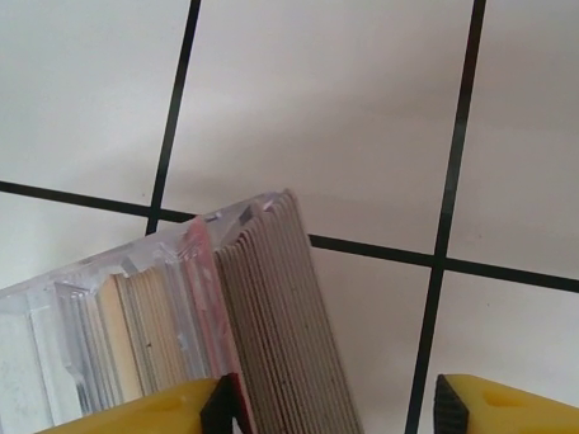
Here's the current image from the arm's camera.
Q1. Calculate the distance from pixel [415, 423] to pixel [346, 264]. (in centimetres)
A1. Approx. 5.5 centimetres

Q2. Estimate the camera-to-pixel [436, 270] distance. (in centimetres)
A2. Approx. 15.8 centimetres

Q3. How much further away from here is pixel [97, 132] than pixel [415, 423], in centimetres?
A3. Approx. 3.3 centimetres

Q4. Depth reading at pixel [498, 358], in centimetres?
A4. Approx. 15.2 centimetres

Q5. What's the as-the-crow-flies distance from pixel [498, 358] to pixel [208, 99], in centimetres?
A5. Approx. 13.0 centimetres

